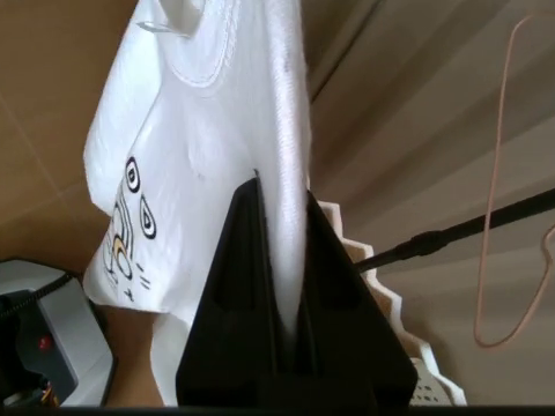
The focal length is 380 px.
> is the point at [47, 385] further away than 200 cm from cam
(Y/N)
N
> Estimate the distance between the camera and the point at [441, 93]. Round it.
Its depth is about 85 cm.
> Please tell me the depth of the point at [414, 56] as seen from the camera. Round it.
Looks like 83 cm.
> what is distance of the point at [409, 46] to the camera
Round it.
I'd say 83 cm.
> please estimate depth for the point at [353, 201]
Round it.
I'd estimate 136 cm.
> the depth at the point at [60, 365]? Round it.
Approximately 82 cm.
